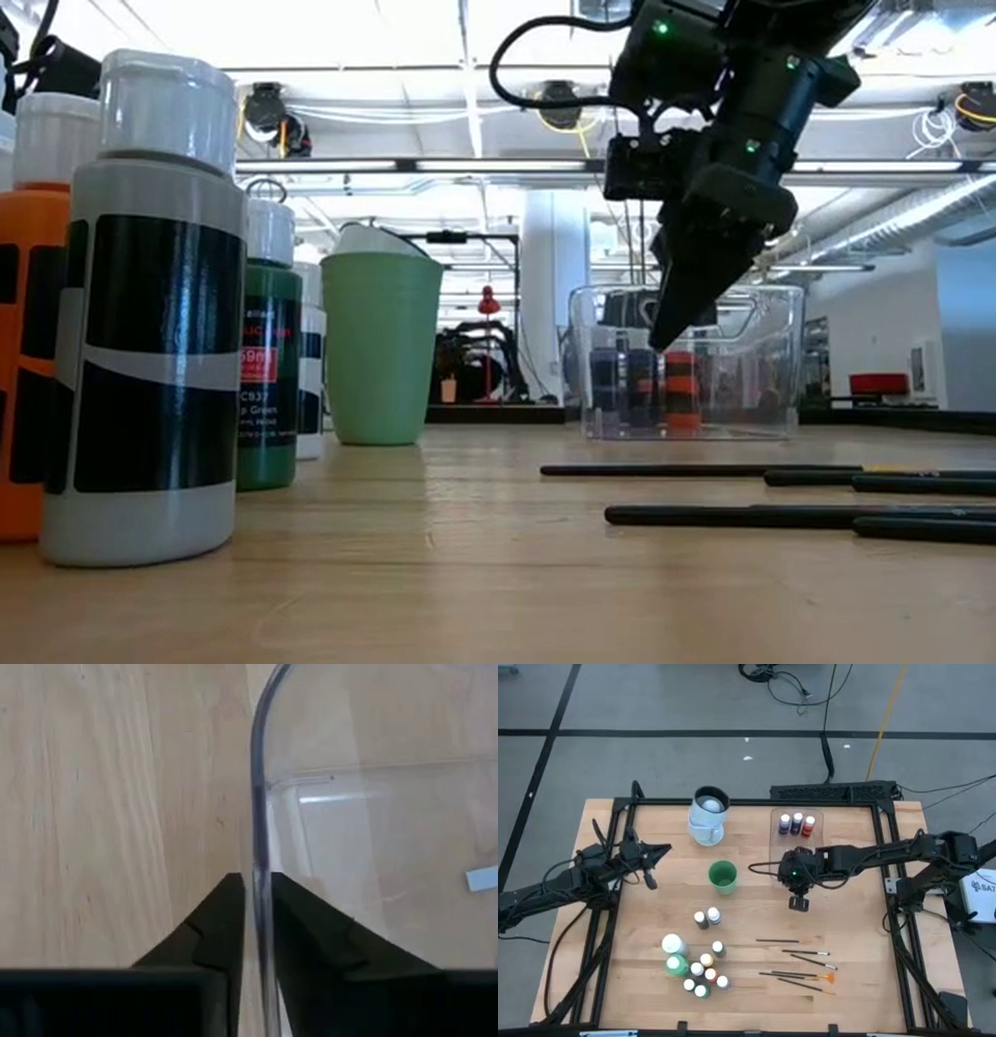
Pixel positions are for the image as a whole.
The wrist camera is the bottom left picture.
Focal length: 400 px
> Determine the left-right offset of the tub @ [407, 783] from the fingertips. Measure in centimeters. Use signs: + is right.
7.6
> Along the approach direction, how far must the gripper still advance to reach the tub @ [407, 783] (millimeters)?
78
